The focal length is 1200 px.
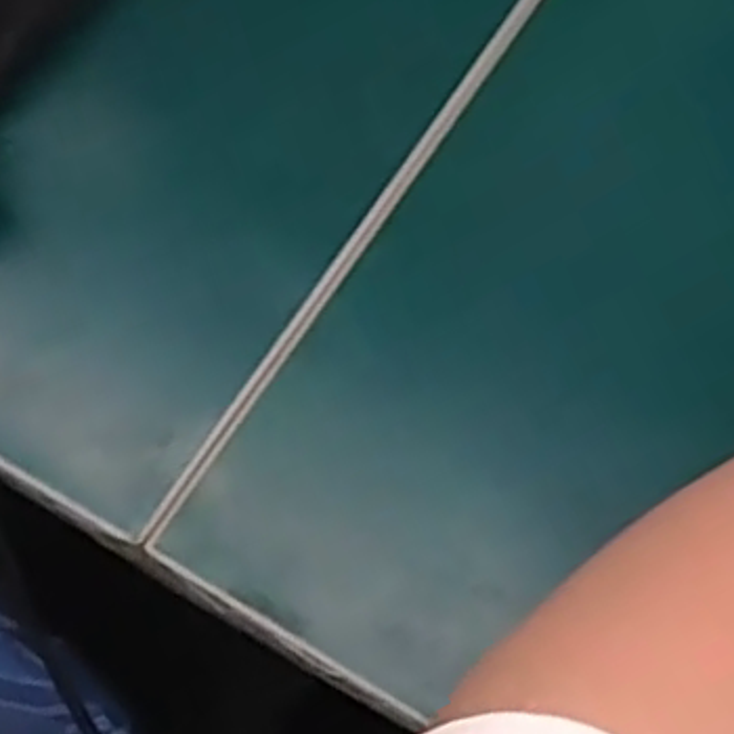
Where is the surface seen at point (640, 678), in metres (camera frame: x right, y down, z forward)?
(0.077, 0.088, 0.348)

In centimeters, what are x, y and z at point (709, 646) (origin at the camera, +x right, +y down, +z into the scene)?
(9.6, 7.9, 34.7)

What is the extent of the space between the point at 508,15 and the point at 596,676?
0.845 ft

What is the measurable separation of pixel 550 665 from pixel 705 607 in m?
0.047

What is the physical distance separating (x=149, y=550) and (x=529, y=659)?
115mm

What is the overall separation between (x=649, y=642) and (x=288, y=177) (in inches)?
8.58

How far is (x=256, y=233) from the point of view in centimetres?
46.6

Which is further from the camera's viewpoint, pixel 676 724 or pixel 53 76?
pixel 53 76

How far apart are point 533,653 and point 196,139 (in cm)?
23.1

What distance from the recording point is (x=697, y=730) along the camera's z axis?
34.3 cm

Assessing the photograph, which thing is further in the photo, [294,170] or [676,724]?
[294,170]

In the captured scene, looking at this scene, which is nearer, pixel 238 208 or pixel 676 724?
pixel 676 724

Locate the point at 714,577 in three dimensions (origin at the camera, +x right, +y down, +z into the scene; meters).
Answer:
(0.099, 0.060, 0.351)

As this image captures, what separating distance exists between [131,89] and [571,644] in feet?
0.846

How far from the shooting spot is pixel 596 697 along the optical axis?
34.9cm

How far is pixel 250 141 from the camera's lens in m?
0.457

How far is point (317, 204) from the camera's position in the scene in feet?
1.516

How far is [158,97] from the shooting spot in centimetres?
45.3

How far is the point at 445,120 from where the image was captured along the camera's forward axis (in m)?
0.440

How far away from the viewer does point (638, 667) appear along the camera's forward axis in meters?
0.349

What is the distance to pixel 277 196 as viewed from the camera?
0.462 m
